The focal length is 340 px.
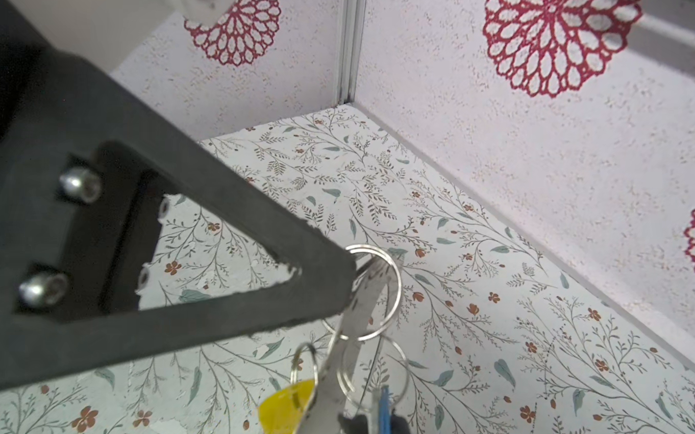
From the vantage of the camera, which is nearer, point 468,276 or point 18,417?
point 18,417

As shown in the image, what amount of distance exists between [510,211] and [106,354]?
61.7cm

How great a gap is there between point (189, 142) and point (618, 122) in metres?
0.53

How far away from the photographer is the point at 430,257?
488mm

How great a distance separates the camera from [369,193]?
1.890 feet

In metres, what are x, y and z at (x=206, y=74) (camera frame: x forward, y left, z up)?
(0.647, 0.243, 0.232)

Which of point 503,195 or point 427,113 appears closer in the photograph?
point 503,195

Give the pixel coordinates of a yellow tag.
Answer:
(286,415)

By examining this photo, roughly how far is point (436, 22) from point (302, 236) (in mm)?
625

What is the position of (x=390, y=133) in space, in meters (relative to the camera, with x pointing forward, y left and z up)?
(0.718, -0.093, 0.160)

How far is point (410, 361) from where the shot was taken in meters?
0.37

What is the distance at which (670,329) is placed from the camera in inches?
16.98

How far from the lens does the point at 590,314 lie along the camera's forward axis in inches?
17.31

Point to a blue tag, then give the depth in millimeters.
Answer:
(383, 418), 80 millimeters

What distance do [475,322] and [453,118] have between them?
369mm

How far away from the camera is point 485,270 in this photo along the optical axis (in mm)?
481

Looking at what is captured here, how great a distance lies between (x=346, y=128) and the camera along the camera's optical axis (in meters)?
0.71

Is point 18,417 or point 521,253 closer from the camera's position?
point 18,417

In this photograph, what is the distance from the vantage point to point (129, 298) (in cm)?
10.3
